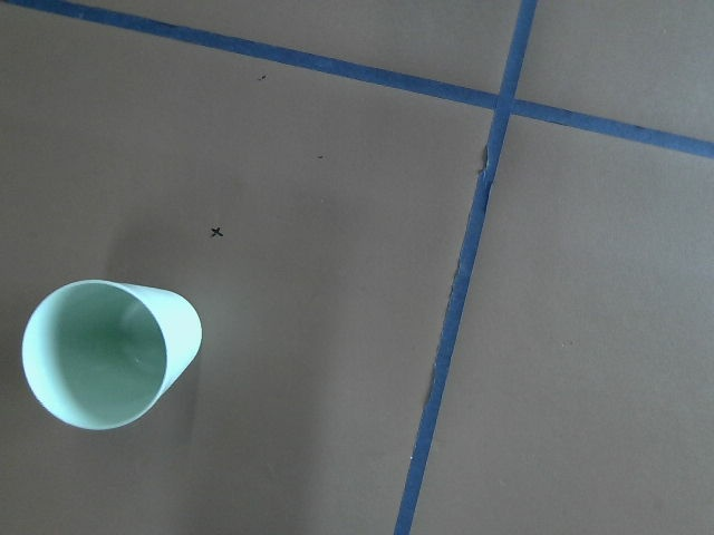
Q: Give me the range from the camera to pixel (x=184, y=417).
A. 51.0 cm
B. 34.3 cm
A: B
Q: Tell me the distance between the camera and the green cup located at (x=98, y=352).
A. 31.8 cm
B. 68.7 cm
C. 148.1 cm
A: A
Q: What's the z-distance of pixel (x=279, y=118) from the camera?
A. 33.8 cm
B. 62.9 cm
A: A
